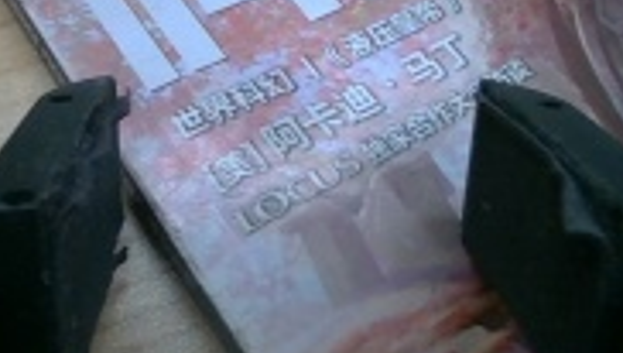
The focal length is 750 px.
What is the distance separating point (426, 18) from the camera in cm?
12.8

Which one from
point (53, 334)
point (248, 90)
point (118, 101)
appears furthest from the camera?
point (248, 90)

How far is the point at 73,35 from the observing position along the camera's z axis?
116 millimetres

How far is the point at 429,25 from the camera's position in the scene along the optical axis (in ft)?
0.41

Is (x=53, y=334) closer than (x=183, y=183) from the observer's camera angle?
Yes

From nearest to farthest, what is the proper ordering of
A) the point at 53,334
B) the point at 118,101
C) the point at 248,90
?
1. the point at 53,334
2. the point at 118,101
3. the point at 248,90

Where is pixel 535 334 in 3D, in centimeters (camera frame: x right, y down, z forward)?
(2.3, 1.6, 8.4)

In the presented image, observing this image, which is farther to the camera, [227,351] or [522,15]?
[522,15]

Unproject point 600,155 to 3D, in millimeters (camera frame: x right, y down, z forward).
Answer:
(29, -2, 80)

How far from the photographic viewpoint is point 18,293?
6.8 cm

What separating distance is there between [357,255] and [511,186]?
30 millimetres

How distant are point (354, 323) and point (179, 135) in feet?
0.12

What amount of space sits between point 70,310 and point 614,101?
0.293ft

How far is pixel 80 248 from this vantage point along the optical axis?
0.08m

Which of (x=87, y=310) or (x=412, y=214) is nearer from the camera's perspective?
(x=87, y=310)

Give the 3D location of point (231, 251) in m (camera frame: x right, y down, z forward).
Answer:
(-0.012, 0.010, 0.106)

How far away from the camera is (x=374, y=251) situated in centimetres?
10.6

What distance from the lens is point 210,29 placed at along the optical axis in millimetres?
124

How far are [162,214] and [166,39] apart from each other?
0.107ft

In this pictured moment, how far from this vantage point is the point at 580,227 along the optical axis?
7.5 cm

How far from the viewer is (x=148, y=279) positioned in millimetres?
105

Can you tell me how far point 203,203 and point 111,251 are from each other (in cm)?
1.5
